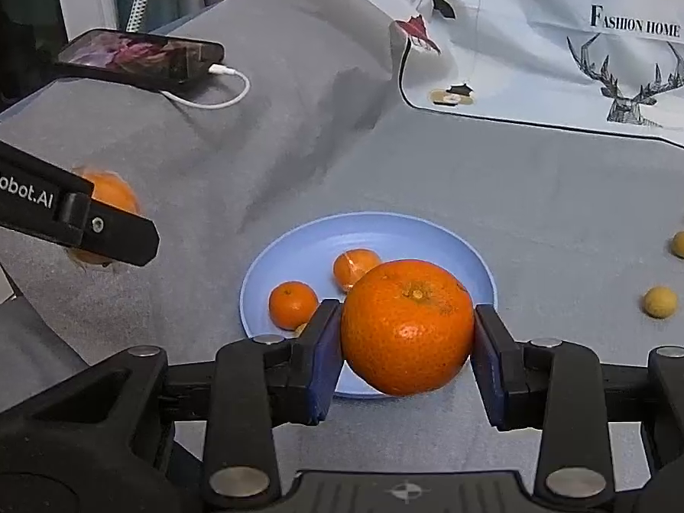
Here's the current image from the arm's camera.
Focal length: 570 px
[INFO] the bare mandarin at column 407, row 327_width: 3.0 centimeters
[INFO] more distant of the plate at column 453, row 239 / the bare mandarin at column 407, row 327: the plate
